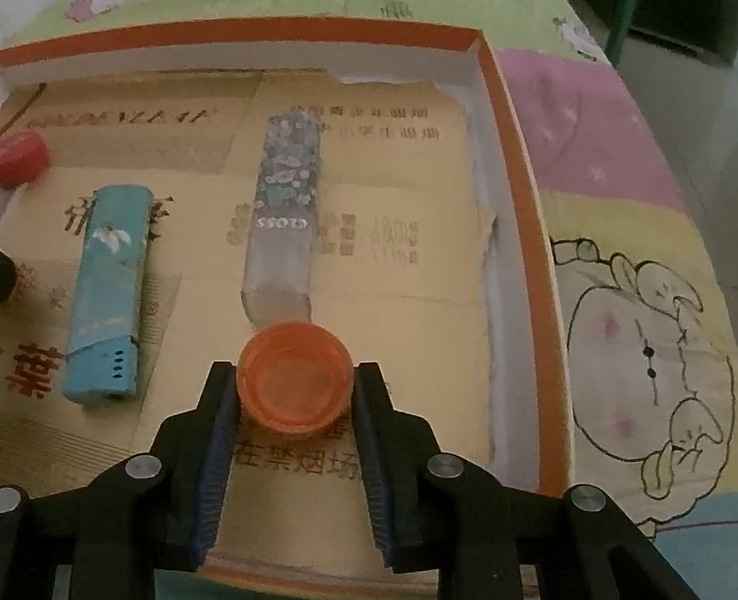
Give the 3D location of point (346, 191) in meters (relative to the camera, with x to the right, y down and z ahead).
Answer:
(-0.008, -0.041, 0.176)

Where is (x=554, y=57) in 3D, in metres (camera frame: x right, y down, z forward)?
(0.124, -0.148, 0.256)

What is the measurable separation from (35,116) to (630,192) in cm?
31.6

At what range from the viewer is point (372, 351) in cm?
14.4

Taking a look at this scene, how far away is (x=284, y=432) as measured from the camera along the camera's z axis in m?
0.12

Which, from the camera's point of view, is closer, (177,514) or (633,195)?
(177,514)

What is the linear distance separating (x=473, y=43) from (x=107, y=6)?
0.31 meters

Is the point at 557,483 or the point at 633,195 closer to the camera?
the point at 557,483

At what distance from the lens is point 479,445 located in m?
0.13

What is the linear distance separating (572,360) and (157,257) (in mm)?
146

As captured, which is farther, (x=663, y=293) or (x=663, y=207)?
(x=663, y=207)

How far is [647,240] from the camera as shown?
17.7 cm

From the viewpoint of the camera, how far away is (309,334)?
0.12 m

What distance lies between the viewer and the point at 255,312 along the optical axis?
0.455ft

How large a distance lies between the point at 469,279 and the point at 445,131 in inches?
3.07

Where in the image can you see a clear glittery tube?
[281,220]

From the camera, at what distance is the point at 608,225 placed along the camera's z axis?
0.590ft

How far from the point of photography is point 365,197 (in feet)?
0.57
